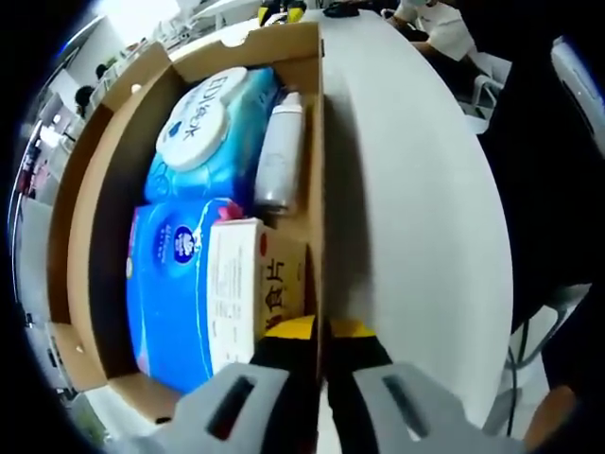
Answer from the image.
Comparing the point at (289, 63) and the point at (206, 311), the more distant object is the point at (289, 63).
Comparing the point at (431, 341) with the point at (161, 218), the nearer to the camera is the point at (161, 218).
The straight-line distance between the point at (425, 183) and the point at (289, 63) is 17.1 centimeters.
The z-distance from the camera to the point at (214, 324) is 8.0 centimeters.
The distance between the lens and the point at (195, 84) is 13.9 centimeters.
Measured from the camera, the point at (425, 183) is 16.0 centimeters away.
